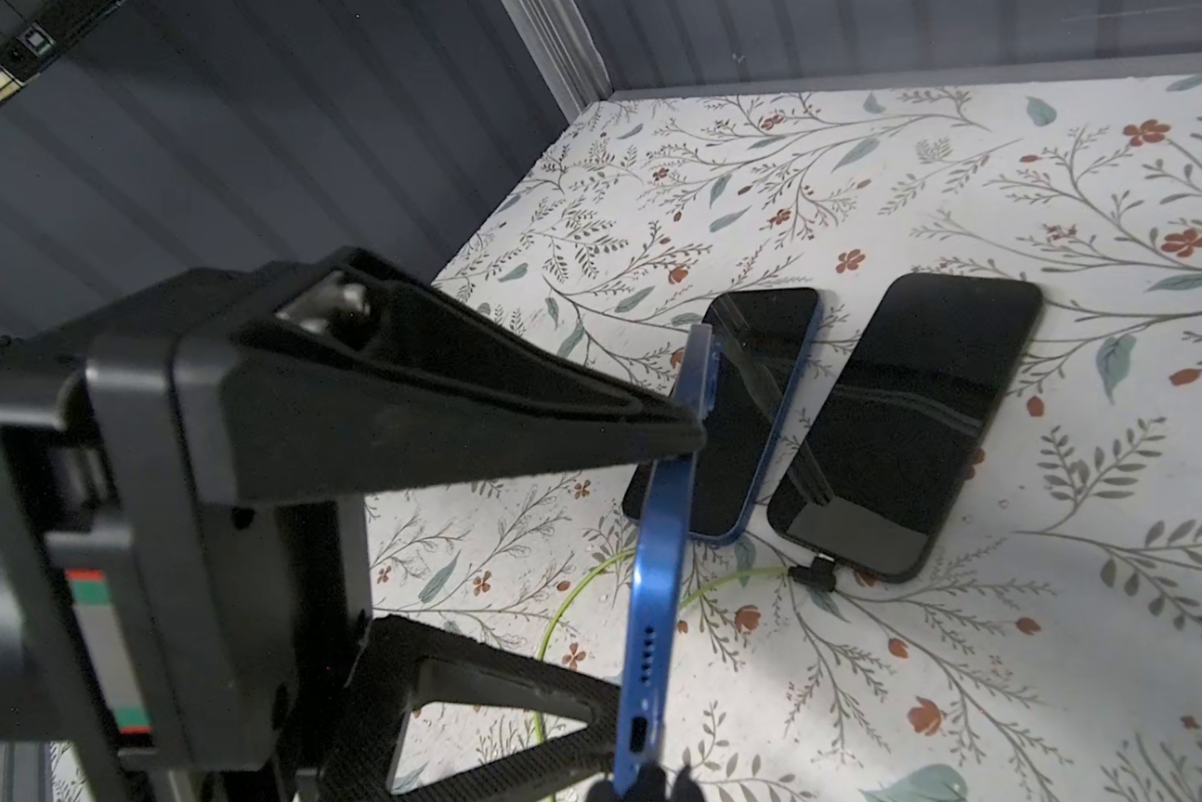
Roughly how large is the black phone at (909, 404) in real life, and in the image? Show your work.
Actual size: about 14.7 cm
Endpoints: (834, 558), (971, 278)
Apparent size = sqrt((971 - 834)^2 + (558 - 278)^2) = 312 px
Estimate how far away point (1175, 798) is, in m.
0.18
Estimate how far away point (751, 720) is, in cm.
24.5
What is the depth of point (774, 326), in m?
0.34
